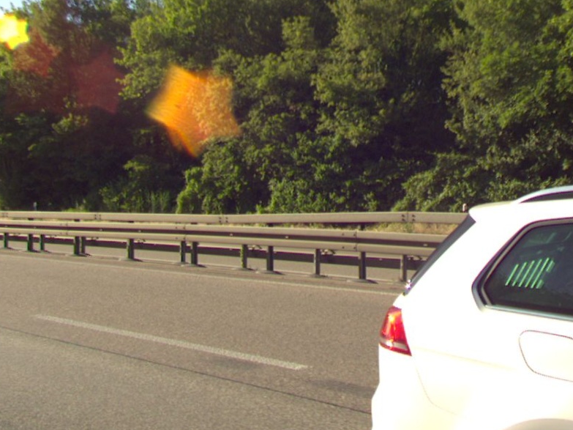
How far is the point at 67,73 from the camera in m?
47.9

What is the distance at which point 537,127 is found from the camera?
90.5ft

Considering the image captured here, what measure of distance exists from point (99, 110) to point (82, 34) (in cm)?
621

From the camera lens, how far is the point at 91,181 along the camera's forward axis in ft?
156

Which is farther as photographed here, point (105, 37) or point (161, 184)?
point (105, 37)

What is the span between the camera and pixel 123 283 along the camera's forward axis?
11325 millimetres

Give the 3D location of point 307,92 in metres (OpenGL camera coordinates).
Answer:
(1.09, 5.97, -36.32)

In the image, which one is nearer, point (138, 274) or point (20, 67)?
point (138, 274)

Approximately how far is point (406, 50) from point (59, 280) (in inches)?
982

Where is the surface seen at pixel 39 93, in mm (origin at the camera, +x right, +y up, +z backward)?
(-16094, 7742, -47723)

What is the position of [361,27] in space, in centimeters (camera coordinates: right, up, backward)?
(333, 800, -3160)

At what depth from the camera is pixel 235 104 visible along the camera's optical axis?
1443 inches

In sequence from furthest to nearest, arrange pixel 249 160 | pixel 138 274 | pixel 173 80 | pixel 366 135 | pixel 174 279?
pixel 173 80 → pixel 249 160 → pixel 366 135 → pixel 138 274 → pixel 174 279

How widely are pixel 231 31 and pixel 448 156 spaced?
63.9ft

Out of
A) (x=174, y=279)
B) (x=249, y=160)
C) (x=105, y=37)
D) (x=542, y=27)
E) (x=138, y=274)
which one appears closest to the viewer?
(x=174, y=279)

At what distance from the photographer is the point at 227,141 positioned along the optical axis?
1489 inches

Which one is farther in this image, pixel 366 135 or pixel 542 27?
pixel 366 135

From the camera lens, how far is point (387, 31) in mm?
33110

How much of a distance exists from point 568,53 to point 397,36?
10.6 meters

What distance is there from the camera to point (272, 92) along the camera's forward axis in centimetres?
3547

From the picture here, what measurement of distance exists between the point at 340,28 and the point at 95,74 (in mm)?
17648

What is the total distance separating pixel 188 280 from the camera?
11452 mm

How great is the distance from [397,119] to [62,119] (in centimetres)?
2497
